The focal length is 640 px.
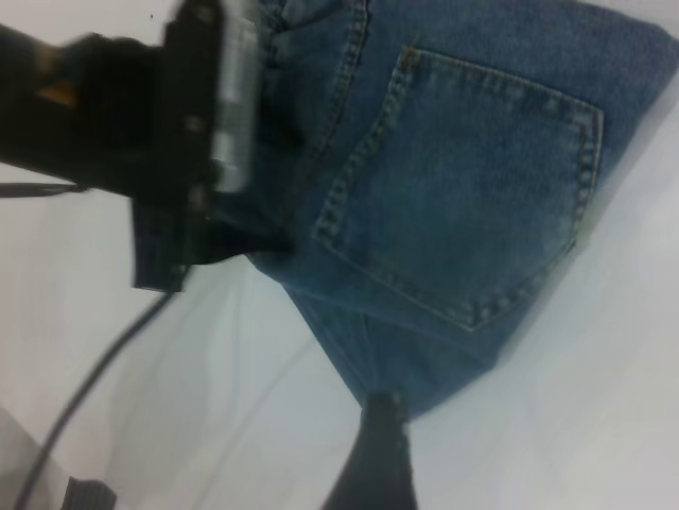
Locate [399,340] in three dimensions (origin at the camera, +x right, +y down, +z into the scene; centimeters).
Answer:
(4.0, 4.9, 39.2)

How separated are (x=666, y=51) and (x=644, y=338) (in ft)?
0.449

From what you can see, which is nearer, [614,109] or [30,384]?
[614,109]

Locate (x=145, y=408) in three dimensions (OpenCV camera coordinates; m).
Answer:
(-0.166, 0.130, 0.573)

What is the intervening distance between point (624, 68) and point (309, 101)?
199 millimetres

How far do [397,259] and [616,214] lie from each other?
12.4 cm

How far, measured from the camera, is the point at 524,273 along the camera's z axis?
1.135ft

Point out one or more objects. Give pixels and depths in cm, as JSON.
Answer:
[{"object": "pants", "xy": [466, 181], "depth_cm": 36.0}]

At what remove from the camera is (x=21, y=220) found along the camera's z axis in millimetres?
718

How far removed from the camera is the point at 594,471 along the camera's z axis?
0.336 meters

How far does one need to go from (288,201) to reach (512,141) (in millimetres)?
162

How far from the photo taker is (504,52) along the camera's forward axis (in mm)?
349

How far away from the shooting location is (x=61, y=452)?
65.8 centimetres

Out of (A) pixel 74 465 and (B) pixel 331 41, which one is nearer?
(B) pixel 331 41

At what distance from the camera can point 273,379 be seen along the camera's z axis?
0.478 m

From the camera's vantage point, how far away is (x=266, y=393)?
0.482 m

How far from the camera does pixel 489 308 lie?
1.173 feet

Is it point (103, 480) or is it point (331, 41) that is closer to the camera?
point (331, 41)
